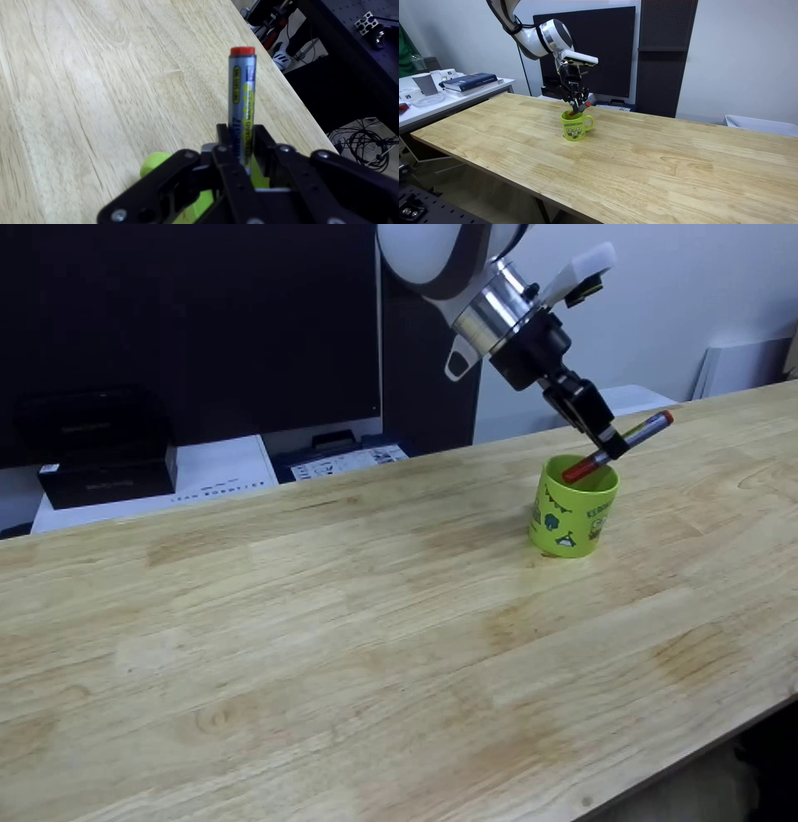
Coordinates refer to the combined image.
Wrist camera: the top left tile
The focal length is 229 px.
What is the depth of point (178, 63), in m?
0.340
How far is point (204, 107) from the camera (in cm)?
32.1
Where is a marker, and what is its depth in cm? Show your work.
Location: (242, 96)
Edge pixels: (228, 110), (253, 111)
Apparent size = √((253 − 228)² + (111 − 110)²) = 25 px
True size ≈ 1.7 cm
Distance from the camera = focal length × true size / apparent size = 229 × 1.7 / 25 = 15.6 cm
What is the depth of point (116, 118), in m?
0.268
